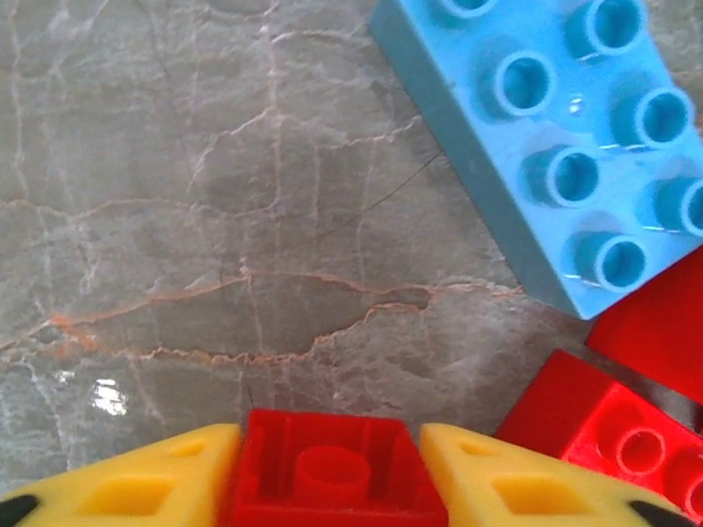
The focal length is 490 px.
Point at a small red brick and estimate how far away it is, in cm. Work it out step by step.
Location: (342, 508)
Endpoints: (234, 486), (433, 486)
Size in the image = 433 − 234 = 199 px
Actual size ≈ 3.0 cm
Distance from the camera = focal length × actual size ÷ size in the image = 490 × 3.0 ÷ 199 = 7.4 cm
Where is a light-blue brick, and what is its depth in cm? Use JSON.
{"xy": [554, 140], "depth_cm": 7.7}
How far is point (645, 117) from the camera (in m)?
0.078
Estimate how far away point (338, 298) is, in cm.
9.7
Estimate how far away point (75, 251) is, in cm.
9.2
